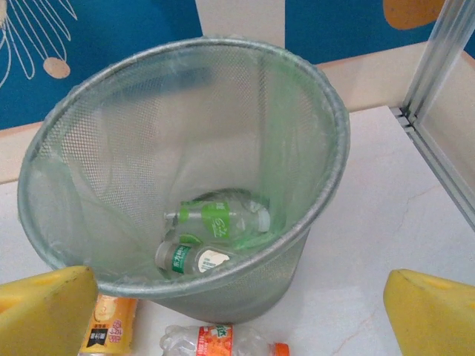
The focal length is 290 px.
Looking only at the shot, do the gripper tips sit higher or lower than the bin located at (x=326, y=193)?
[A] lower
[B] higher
A
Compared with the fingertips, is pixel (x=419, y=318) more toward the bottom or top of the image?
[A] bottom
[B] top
A
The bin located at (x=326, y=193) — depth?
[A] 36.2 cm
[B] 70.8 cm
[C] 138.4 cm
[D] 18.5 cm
D
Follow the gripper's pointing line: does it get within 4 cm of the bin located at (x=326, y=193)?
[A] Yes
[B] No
B
